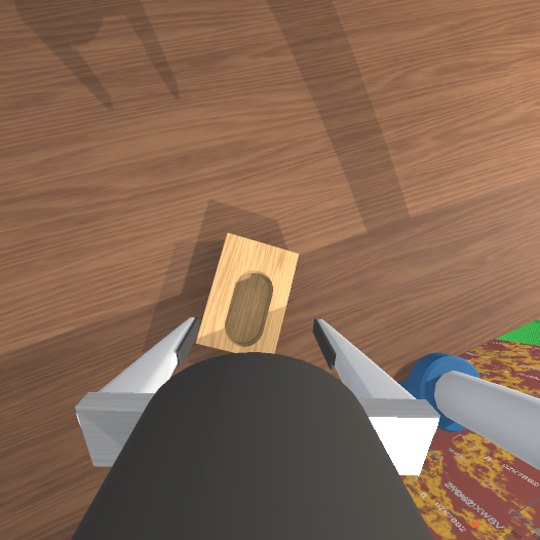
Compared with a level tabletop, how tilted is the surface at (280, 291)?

0 degrees.

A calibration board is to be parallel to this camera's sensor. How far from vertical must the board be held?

76 degrees.

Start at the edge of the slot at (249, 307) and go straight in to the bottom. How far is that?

2.4 centimetres.

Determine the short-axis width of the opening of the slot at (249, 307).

4.2 centimetres.

